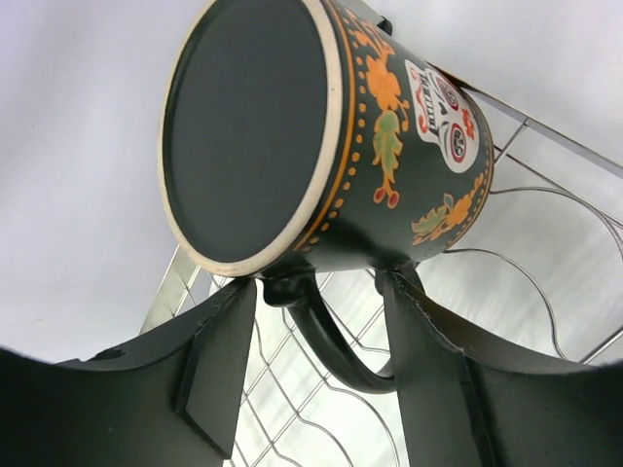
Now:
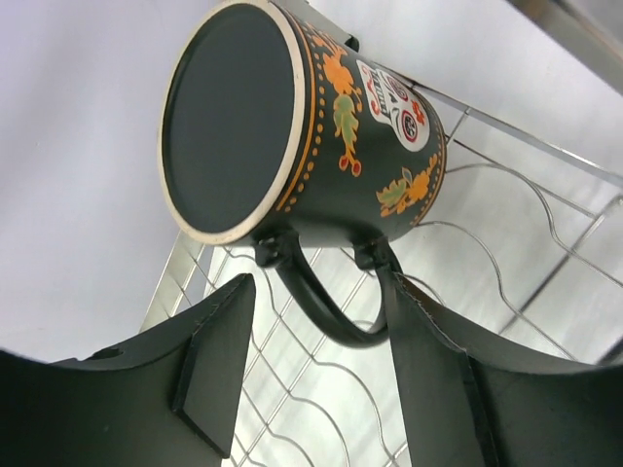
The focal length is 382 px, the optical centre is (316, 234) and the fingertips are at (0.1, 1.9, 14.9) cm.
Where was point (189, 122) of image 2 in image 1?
[194, 124]
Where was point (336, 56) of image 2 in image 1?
[382, 59]
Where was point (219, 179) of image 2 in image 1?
[228, 205]
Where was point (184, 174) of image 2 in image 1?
[187, 190]
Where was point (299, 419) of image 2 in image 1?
[309, 445]
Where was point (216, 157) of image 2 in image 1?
[225, 176]
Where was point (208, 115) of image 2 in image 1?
[218, 119]
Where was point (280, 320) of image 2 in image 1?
[291, 334]
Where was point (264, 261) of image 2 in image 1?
[274, 300]
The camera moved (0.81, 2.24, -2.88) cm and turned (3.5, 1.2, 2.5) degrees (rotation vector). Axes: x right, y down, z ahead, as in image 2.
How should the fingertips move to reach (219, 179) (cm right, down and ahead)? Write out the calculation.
In image 1: (228, 205)
Lens distortion: small
With the camera's turn undone = (228, 205) rotated by (-3.5, -1.2, -2.5) degrees = (219, 232)
Disparity in y = 232 - 179 = 53 px
Pixels from centre = 232 - 234 = -2 px
Depth = (focal length * move down - pixels from centre * move ahead) / disparity = (382 * 2.24 - (-2) * (-2.88)) / 53 = (855.68 - 5.76) / 53 = 849.92 / 53 = 16.0 cm
Right of the camera = (x - centre x) * depth / focal length = (219 - 316) * 16.0 / 382 = -4.1 cm
Down from the camera = (y - centre y) * depth / focal length = (179 - 234) * 16.0 / 382 = -2.3 cm
From the fingertips = (right, down, depth) - fingertips = (-4.1, -2.3, 16.0) - (0.1, 1.9, 14.9) = (-4.2, -4.2, 1.1) cm
Between the fingers? no
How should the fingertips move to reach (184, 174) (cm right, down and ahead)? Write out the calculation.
In image 1: (187, 190)
Lens distortion: small
With the camera's turn undone = (187, 190) rotated by (-3.5, -1.2, -2.5) degrees = (177, 219)
Disparity in y = 219 - 174 = 45 px
Pixels from centre = 219 - 234 = -15 px
Depth = (focal length * move down - pixels from centre * move ahead) / disparity = (382 * 2.24 - (-15) * (-2.88)) / 45 = (855.68 - 43.2) / 45 = 812.48 / 45 = 18.1 cm
Right of the camera = (x - centre x) * depth / focal length = (184 - 316) * 18.1 / 382 = -6.3 cm
Down from the camera = (y - centre y) * depth / focal length = (174 - 234) * 18.1 / 382 = -2.8 cm
From the fingertips = (right, down, depth) - fingertips = (-6.3, -2.8, 18.1) - (0.1, 1.9, 14.9) = (-6.4, -4.7, 3.2) cm
Between the fingers? no
